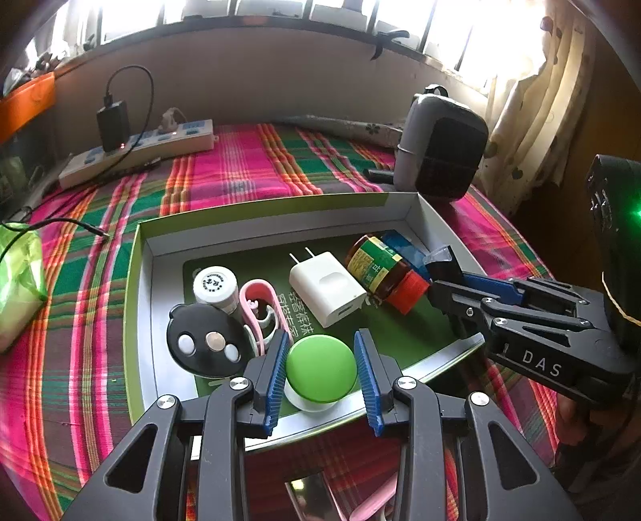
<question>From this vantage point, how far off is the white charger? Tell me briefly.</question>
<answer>About 0.149 meters from the camera.</answer>
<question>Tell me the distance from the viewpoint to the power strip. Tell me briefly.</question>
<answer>Somewhere near 0.260 meters.</answer>
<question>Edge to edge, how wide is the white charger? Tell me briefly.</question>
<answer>0.034 meters or so.</answer>
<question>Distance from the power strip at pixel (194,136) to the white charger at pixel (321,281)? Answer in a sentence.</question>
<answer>It comes to 0.272 meters.</answer>
